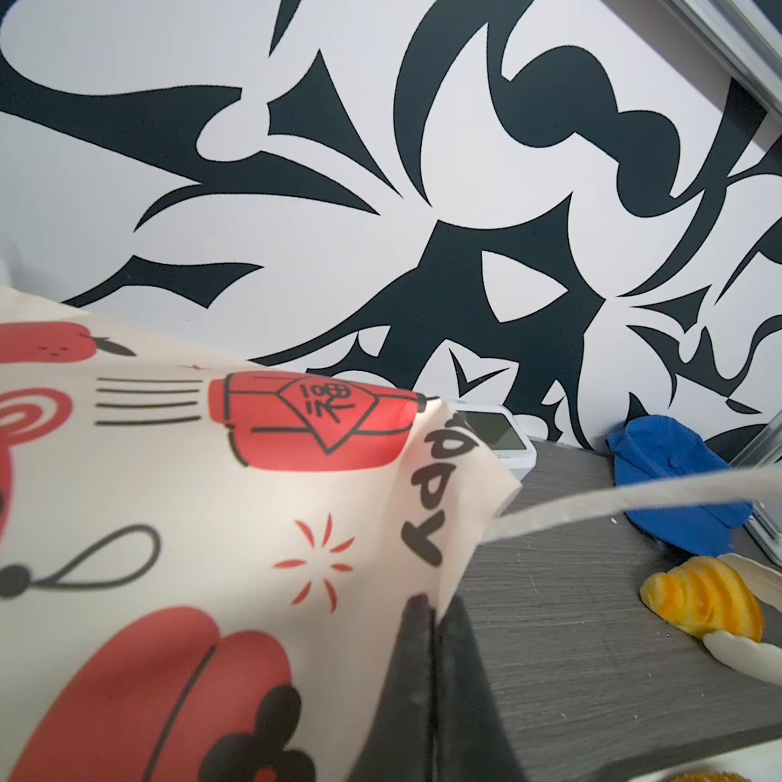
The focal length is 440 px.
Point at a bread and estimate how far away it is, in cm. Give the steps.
Position in the image: (703, 598)
Edges: (640, 594), (757, 600)
Span in the image = sqrt((757 - 640)^2 + (600 - 594)^2) = 117 px
Physical span ≈ 10.1 cm
Depth = focal length * physical span / span in the image = 440 * 10.1 / 117 = 38.0 cm
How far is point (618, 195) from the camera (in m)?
0.443
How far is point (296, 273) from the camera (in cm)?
39.6
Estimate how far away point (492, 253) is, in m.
0.440
